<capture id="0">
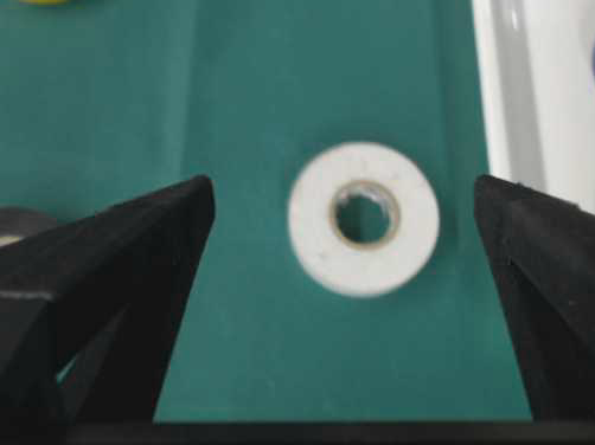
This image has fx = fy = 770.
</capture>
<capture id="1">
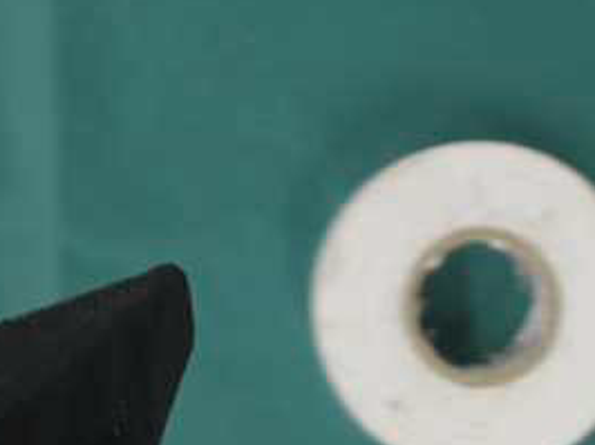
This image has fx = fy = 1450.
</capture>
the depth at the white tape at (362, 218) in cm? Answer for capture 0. 39.6
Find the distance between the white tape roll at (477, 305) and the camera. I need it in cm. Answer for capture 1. 34.1
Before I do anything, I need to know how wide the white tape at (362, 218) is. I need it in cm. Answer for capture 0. 7.4
